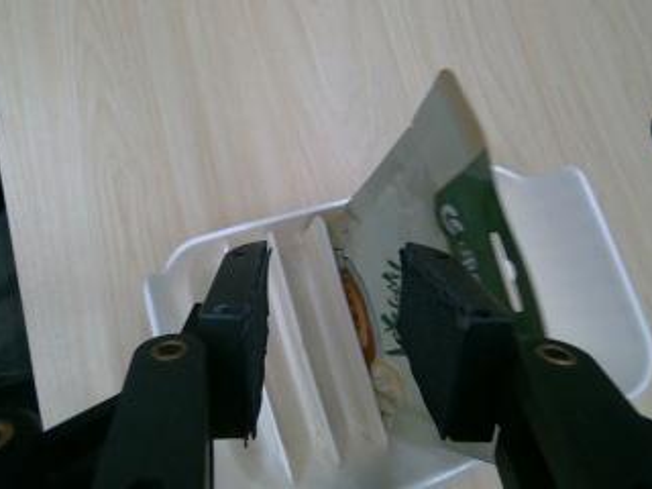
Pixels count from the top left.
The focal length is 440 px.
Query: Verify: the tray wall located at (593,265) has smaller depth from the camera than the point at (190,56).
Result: Yes
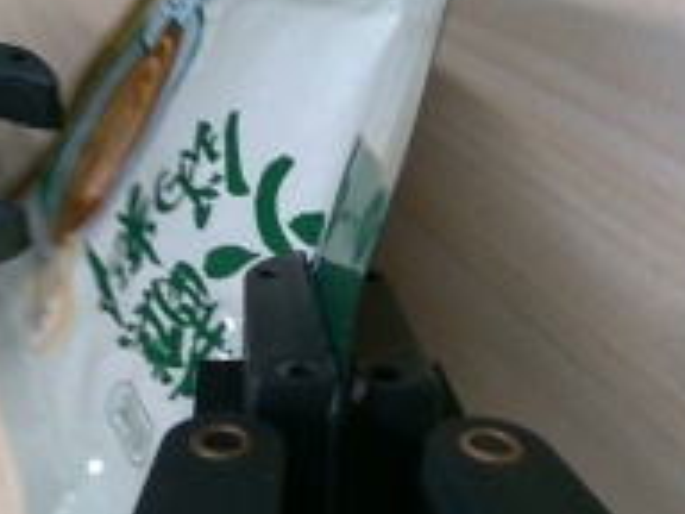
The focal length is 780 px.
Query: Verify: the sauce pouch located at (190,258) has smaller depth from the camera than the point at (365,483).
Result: No
